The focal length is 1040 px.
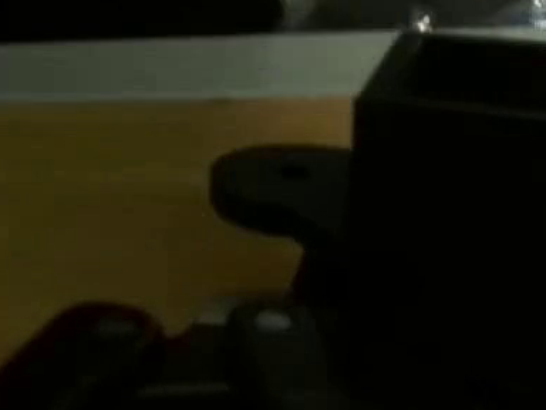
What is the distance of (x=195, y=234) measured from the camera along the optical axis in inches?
9.86

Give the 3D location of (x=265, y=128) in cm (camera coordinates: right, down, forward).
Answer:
(-0.2, -1.9, 25.5)

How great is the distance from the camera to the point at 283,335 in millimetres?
127

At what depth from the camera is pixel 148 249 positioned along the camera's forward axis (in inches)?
10.06

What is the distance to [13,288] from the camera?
270 millimetres

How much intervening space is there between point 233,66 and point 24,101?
0.190ft

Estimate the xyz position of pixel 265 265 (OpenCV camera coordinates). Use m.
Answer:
(-0.001, 0.008, 0.146)

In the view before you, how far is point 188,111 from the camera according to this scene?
26.5 centimetres

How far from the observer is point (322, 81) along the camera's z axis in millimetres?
269

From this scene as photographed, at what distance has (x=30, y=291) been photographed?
0.884 feet

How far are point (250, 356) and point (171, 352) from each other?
13mm

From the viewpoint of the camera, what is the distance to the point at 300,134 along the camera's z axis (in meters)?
0.25

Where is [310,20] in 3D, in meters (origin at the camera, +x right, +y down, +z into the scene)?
(0.012, -0.061, 0.345)

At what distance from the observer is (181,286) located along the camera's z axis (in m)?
0.26
